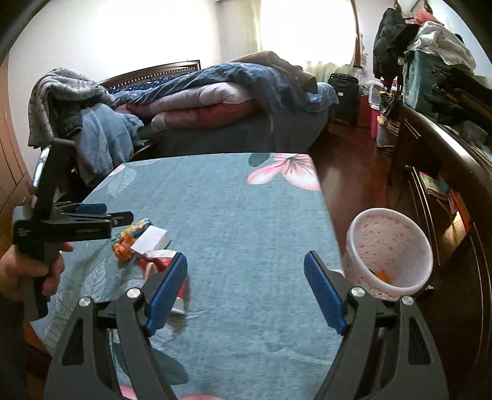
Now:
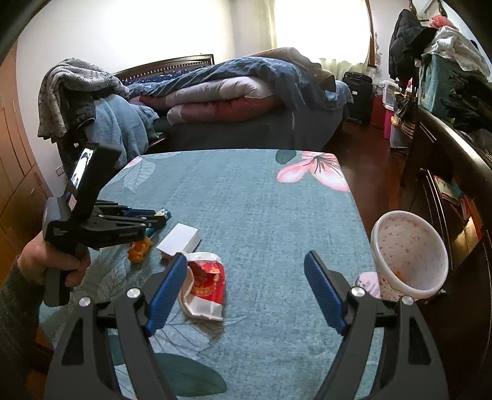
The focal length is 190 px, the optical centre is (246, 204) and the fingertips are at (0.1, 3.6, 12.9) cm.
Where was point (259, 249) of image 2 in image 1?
[222, 248]
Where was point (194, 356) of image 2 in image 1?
[160, 347]
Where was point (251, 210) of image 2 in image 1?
[218, 211]
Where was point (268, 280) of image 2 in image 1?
[229, 277]
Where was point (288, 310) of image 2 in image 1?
[246, 305]
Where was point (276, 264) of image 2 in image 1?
[238, 262]
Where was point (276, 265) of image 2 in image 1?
[237, 263]
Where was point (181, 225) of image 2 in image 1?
[152, 227]
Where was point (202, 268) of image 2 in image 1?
[164, 264]
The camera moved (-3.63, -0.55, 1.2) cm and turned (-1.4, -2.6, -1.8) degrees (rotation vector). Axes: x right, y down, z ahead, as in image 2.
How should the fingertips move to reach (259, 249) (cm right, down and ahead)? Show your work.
In image 1: (222, 248)
Lens distortion: small
With the camera's turn undone = (222, 248) rotated by (1.4, 2.6, 1.8) degrees = (230, 242)
Parallax in x = 230 - 259 = -29 px
Pixels from centre = 230 - 246 = -16 px
Depth = (focal length * move right - pixels from centre * move ahead) / parallax = (190 * (-3.63) - (-16) * 1.2) / (-29) = (-689.7 - (-19.2)) / (-29) = -670.5 / (-29) = 23.1 cm
Right of the camera ~ 1.5 cm
Down from the camera ~ 5.6 cm
Offset = (right, down, depth) - fingertips = (1.5, 5.6, 23.1) - (0.1, 3.6, 12.9) = (1.4, 2.0, 10.2) cm
Would closing now pinch that exact spot? no
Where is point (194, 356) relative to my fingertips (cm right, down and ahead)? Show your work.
In image 1: (160, 347)
Lens distortion: too large to triangulate
Estimated depth ~ 13.1 cm
Right of the camera ~ -4.9 cm
Down from the camera ~ 14.4 cm
Offset = (right, down, depth) - fingertips = (-4.9, 14.4, 13.1) - (0.1, 3.6, 12.9) = (-5.0, 10.8, 0.2) cm
Would closing now pinch that exact spot? no
